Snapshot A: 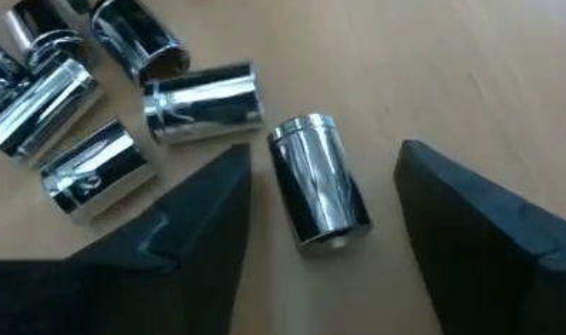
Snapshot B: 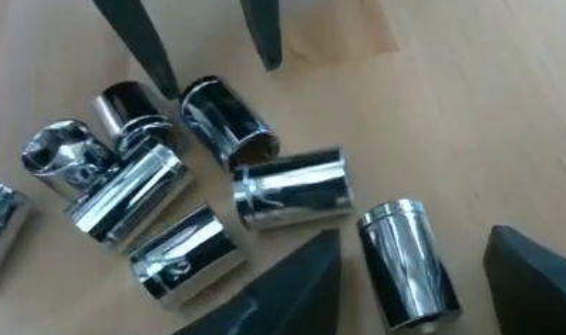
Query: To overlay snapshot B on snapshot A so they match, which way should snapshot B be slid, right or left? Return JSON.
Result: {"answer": "left"}
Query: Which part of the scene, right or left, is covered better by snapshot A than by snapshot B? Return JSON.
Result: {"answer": "right"}
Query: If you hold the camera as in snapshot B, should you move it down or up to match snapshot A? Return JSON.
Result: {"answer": "down"}
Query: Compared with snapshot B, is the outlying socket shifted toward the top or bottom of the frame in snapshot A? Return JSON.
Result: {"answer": "top"}
